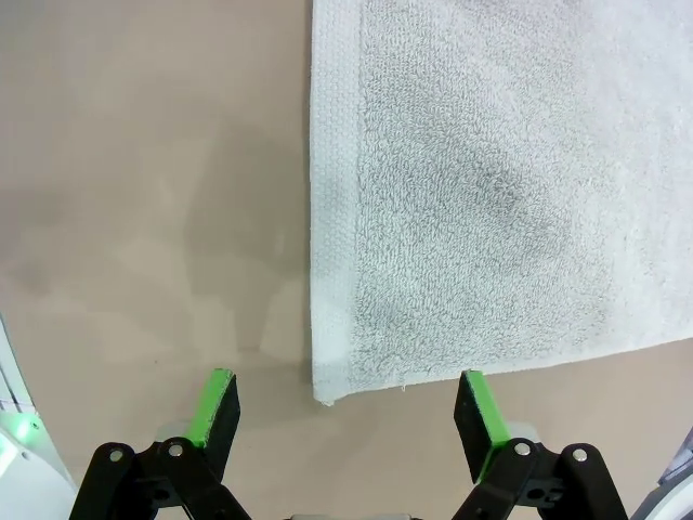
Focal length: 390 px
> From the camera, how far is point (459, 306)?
Maybe 167 millimetres.
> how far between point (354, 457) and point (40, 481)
Straight line: 381 millimetres.
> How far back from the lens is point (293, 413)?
Depth: 175 millimetres.
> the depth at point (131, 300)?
It's 142 millimetres away.
